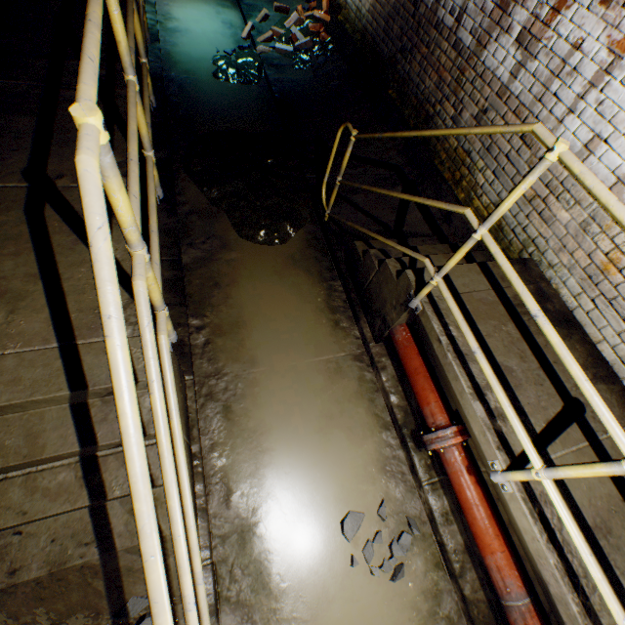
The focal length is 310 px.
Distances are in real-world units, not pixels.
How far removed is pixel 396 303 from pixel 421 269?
13.6 inches

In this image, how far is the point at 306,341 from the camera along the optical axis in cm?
311

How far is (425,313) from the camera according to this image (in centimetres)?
237

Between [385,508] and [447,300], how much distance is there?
5.57ft

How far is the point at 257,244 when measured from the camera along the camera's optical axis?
3.59 metres

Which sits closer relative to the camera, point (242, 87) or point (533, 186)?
point (533, 186)

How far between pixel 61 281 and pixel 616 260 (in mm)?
3810

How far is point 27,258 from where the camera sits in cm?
187

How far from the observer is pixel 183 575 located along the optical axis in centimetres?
126

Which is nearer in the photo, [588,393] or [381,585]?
[588,393]

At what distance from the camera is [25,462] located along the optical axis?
5.06ft

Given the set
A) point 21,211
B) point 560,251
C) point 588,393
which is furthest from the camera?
point 560,251

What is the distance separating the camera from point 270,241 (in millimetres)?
3633

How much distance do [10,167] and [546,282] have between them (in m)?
4.32

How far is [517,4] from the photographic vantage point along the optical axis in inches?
109

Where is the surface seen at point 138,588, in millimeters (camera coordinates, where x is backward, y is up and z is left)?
(-1744, -1540, 973)

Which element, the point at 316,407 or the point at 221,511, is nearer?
the point at 221,511

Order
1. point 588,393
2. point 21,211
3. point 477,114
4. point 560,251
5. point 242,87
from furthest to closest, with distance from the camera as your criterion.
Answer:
point 242,87, point 477,114, point 560,251, point 21,211, point 588,393

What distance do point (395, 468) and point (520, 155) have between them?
10.1 ft

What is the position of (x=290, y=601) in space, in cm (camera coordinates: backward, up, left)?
(-211, -195, 15)

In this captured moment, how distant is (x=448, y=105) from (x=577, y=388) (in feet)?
10.7

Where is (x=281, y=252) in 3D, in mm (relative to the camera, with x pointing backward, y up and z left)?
(-3613, 694, 356)

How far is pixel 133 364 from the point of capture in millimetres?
1703
